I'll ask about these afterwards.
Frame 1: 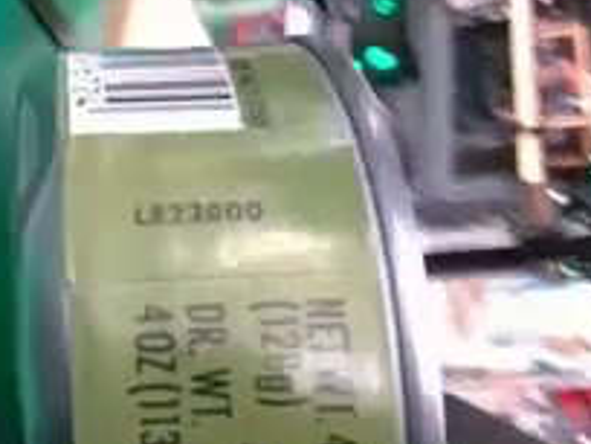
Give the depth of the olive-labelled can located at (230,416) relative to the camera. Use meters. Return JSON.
{"answer_m": 0.08}
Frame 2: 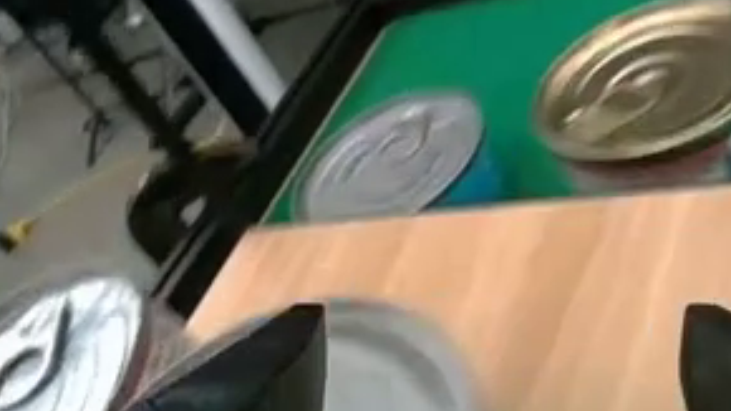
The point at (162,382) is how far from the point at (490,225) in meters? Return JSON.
{"answer_m": 0.11}
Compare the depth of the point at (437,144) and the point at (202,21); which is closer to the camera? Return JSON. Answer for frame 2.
{"answer": "point at (437,144)"}
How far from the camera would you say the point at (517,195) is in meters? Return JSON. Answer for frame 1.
{"answer_m": 3.35}
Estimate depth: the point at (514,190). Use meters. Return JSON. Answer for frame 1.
{"answer_m": 3.35}
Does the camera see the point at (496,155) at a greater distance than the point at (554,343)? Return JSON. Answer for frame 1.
{"answer": false}
